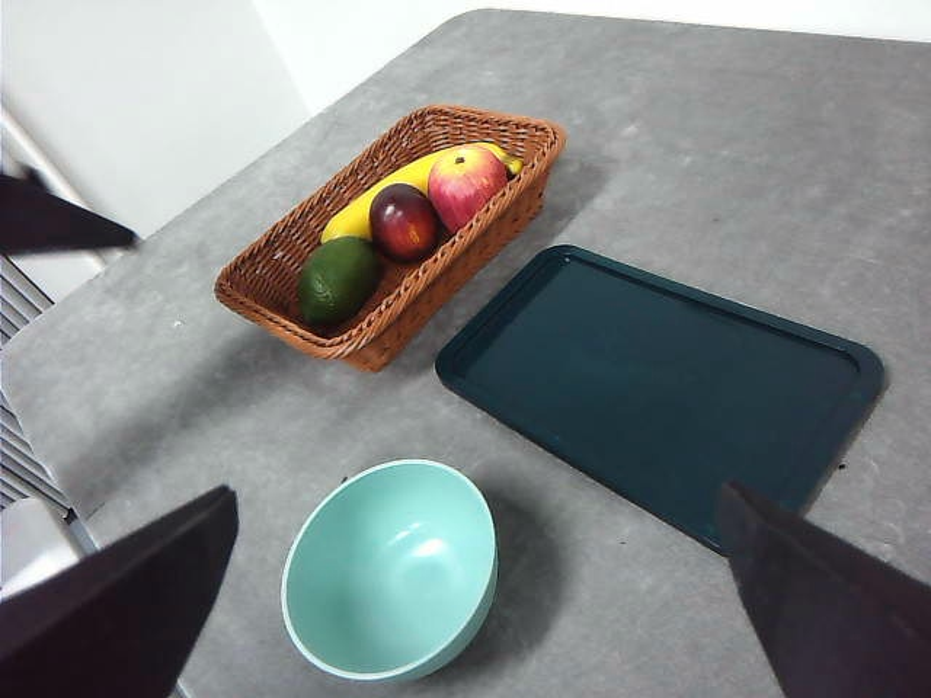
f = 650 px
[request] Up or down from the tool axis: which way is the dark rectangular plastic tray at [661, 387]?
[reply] Shift down.
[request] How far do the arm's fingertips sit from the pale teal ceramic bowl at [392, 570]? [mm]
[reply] It measures 298 millimeters.
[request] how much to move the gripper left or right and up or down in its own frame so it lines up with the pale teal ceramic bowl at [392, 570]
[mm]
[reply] You'd move 52 millimeters left and 198 millimeters down.
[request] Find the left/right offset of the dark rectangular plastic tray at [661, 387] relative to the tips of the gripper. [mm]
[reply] Roughly 121 millimeters right.
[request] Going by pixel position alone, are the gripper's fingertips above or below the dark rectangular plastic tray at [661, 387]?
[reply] The gripper's fingertips appear below the dark rectangular plastic tray at [661, 387] in the photo.
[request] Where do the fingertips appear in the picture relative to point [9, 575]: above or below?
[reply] In the picture, the fingertips are above point [9, 575].
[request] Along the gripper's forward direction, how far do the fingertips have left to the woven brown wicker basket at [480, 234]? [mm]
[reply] Something like 404 millimeters.
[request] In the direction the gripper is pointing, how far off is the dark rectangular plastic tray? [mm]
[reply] 290 millimeters more.
